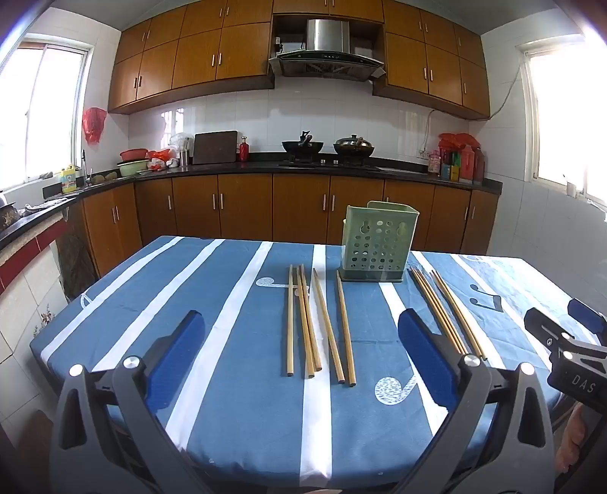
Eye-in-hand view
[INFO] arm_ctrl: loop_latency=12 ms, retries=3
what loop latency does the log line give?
12 ms

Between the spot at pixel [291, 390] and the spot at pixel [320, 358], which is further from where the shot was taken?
The spot at pixel [320, 358].

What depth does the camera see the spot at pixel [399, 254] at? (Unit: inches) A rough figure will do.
16 inches.

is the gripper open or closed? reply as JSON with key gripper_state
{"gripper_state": "open"}

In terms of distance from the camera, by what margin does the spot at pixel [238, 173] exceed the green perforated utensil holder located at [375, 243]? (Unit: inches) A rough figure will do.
41 inches.

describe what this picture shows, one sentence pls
A kitchen with brown cabinets and a dark countertop, seen over a table with a blue and white striped cloth holding several chopsticks and a green perforated holder, with black gripper parts in the foreground.

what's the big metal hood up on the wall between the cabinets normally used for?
It pulls smoke, steam and cooking smells away from the stove.

